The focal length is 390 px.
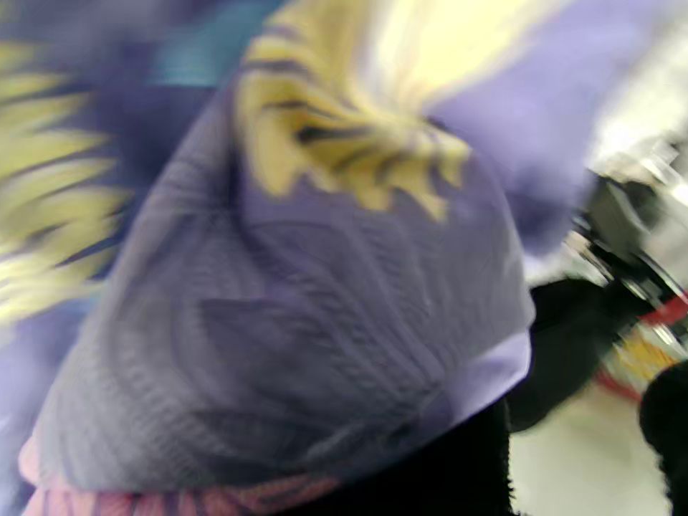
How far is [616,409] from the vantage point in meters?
0.92

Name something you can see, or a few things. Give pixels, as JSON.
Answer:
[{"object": "cloth", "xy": [296, 301]}]

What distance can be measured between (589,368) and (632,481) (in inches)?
32.76

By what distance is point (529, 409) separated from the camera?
21.2 centimetres

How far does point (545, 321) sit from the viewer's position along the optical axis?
21.5 centimetres

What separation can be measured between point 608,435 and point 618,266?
0.89 metres

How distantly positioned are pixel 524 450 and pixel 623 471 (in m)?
0.19

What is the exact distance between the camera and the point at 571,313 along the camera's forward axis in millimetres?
216

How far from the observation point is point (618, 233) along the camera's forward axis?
0.21 meters

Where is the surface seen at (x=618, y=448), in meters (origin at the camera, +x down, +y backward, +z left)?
(0.417, -0.843, -0.601)

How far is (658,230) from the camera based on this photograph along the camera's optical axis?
206 mm

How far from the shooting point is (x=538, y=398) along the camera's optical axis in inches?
8.33

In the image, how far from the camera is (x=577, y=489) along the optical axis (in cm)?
78.5

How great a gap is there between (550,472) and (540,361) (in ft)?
2.61

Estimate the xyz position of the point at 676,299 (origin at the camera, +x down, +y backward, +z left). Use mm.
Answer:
(22, -202, -173)
